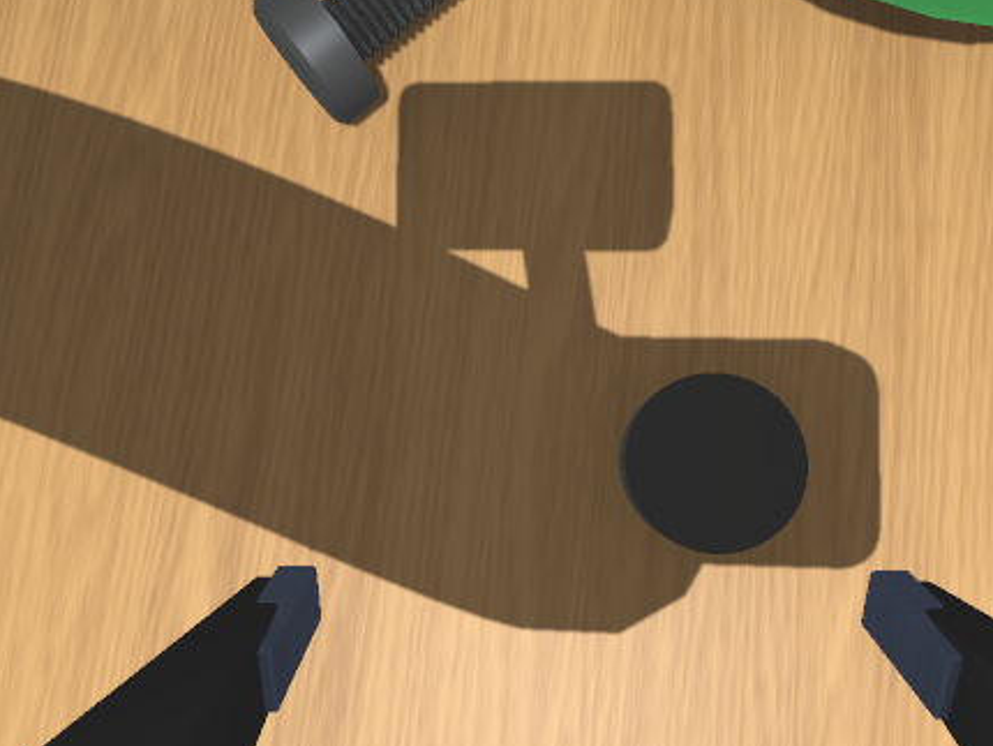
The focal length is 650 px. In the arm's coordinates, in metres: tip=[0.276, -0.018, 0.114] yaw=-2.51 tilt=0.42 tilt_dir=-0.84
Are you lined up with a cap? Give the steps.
Cap: pixel (714, 463)
Spot straight below the gripper: (571, 533)
Gap right in the image ≈ 0.037 m
Gap up in the image ≈ 0.020 m
Image right, in the arm's axes = (cos(yaw), sin(yaw)) = (cos(-2.51), sin(-2.51)) = (-0.807, -0.590)
Image up, in the arm's axes = (-sin(yaw), cos(yaw)) = (0.590, -0.807)
Move = gap right × image right + gap up × image up = 0.037 × (-0.807, -0.590) + 0.020 × (0.590, -0.807) = (-0.018, -0.038) m
Goal = tip + move = (0.276, -0.018) + (-0.018, -0.038) = (0.258, -0.056) m
Length of the move = √((-0.018)² + (-0.038)²) = 0.042 m
Lined up (within 0.02 m)? 0.042 ≥ 0.02, so no
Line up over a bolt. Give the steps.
Bolt: pixel (361, 17)
Spot straight below the gripper: (571, 533)
Gap right in the image ≈ -0.058 m
Gap up in the image ≈ 0.141 m
Image right, in the arm's axes = (cos(yaw), sin(yaw)) = (cos(-2.51), sin(-2.51)) = (-0.807, -0.590)
Image up, in the arm's axes = (-sin(yaw), cos(yaw)) = (0.590, -0.807)
Move = gap right × image right + gap up × image up = -0.058 × (-0.807, -0.590) + 0.141 × (0.590, -0.807) = (0.130, -0.080) m
Goal = tip + move = (0.276, -0.018) + (0.130, -0.080) = (0.406, -0.098) m
Length of the move = √(0.130² + (-0.080)²) = 0.153 m
Already lined up (within 0.02 m)? 0.153 ≥ 0.02, so no
